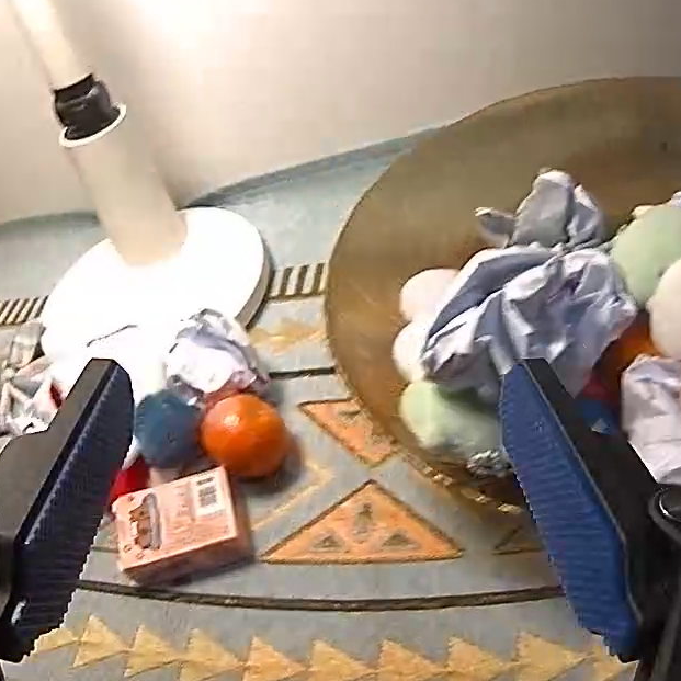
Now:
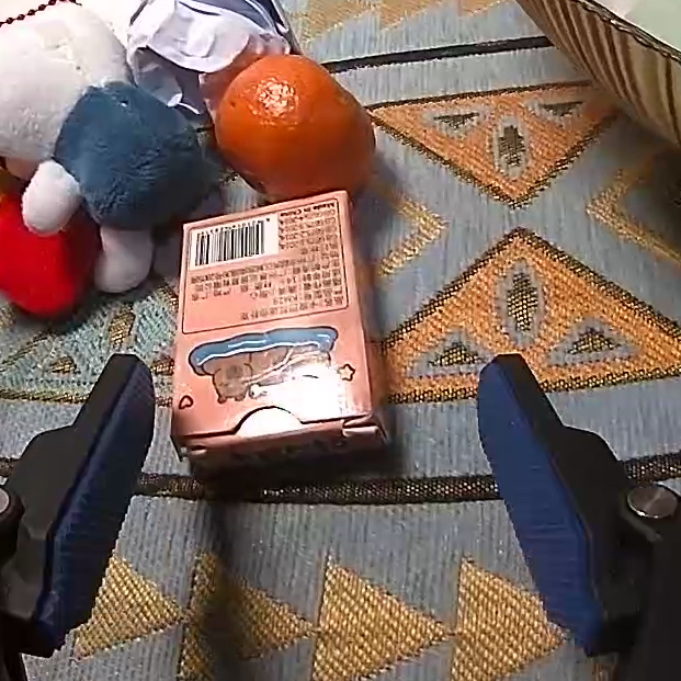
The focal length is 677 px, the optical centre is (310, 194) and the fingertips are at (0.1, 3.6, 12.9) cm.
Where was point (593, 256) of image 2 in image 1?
[408, 496]
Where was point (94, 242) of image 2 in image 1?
[145, 474]
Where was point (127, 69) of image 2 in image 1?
[167, 382]
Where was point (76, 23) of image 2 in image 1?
[139, 345]
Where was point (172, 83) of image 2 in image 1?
[190, 392]
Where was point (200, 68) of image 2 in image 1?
[203, 389]
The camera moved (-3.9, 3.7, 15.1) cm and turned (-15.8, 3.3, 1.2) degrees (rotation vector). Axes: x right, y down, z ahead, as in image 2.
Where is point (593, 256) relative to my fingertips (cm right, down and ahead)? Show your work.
Match in image 1: (408, 496)
Lens distortion: significant, but it mostly cancels in the depth
Without the rotation = (408, 496) rotated by (15.8, -3.3, -1.2) degrees = (366, 289)
Shift in x = 366 - 593 = -227 px
Pixels from centre = 366 - 310 = 56 px
Depth = (focal length * move right - pixels from centre * move ahead) / shift = (677 * (-3.9) - 56 * 15.1) / (-227) = (-2640.3 - 845.6) / (-227) = -3485.9 / (-227) = 15.4 cm
Right of the camera: about 6.9 cm
Down from the camera: about 1.5 cm
From the fingertips = (right, down, depth) - fingertips = (6.9, 1.5, 15.4) - (0.1, 3.6, 12.9) = (6.8, -2.1, 2.5) cm
Between the fingers? no
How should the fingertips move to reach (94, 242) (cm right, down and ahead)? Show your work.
Match in image 1: (145, 474)
Lens distortion: too large to triangulate
Depth by eye: about 17.0 cm
Right of the camera: about -5.6 cm
Down from the camera: about 1.3 cm
From the fingertips = (right, down, depth) - fingertips = (-5.6, 1.3, 17.0) - (0.1, 3.6, 12.9) = (-5.7, -2.3, 4.1) cm
Between the fingers? no
